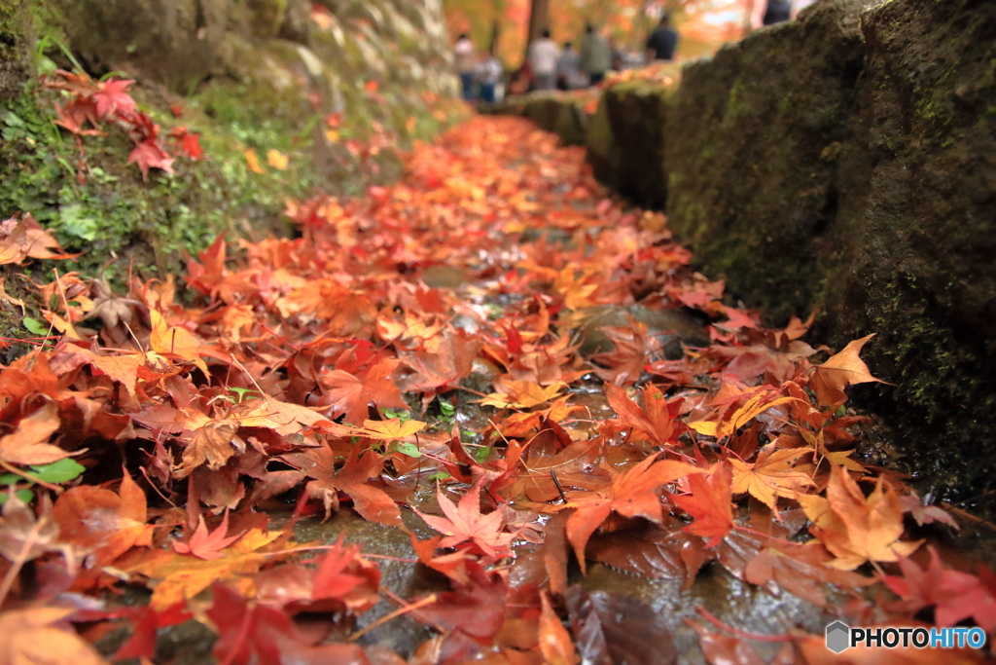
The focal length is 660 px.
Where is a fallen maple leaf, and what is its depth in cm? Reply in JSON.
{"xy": [204, 571], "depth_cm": 29.3}
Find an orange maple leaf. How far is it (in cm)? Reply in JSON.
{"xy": [623, 498], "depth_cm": 32.2}
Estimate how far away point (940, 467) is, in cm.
34.9
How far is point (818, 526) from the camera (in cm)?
32.3
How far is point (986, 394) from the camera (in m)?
0.34
